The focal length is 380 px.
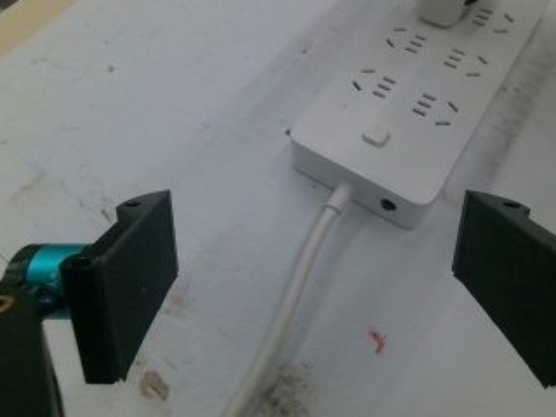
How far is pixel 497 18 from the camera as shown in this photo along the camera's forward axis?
0.819ft

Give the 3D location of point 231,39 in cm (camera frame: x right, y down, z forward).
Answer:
(-3.7, -13.5, 29.9)

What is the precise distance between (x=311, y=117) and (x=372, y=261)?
0.287ft

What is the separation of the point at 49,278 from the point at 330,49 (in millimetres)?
266

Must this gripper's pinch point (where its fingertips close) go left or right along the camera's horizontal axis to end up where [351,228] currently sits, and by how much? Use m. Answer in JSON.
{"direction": "right", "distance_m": 0.030}

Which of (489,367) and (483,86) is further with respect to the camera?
(483,86)

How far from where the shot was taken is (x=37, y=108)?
0.278 metres

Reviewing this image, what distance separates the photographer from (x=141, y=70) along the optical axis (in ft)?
0.943

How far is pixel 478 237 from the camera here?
0.317 feet

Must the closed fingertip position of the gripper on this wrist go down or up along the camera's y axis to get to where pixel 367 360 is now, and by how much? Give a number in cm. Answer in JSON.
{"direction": "down", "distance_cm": 6.6}

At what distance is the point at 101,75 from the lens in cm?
28.9

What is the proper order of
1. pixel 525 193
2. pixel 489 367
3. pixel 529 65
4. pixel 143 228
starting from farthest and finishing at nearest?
1. pixel 529 65
2. pixel 525 193
3. pixel 489 367
4. pixel 143 228

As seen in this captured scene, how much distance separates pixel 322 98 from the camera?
223mm

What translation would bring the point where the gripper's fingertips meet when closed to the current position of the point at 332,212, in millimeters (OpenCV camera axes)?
(18, -4, 89)

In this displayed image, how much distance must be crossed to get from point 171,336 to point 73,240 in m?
0.087

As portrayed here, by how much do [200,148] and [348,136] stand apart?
98mm

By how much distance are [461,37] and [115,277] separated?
10.17 inches

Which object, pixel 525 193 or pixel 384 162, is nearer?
pixel 384 162

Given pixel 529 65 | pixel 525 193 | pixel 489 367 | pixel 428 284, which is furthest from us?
pixel 529 65

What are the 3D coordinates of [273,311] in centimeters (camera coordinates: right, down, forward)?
(-0.2, 5.3, 19.3)

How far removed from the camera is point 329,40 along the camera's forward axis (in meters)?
0.293

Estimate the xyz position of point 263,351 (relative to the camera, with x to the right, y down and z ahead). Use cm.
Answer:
(-0.7, 6.9, 18.1)

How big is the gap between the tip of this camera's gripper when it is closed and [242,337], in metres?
0.100

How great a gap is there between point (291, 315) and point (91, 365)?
124 mm

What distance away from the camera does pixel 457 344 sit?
17.9 cm

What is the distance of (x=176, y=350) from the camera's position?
0.616ft

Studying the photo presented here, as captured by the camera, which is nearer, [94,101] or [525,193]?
[525,193]
